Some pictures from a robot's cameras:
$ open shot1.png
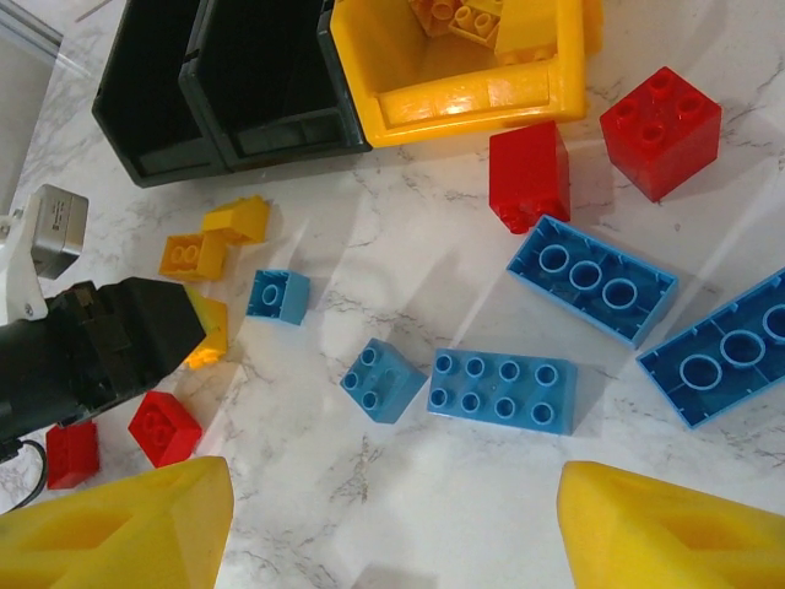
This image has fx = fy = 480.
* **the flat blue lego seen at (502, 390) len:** 0.07 m.
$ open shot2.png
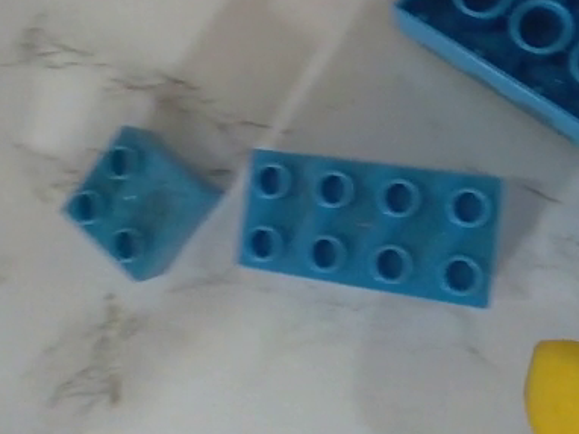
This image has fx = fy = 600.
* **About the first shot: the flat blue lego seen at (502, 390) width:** 0.03 m.
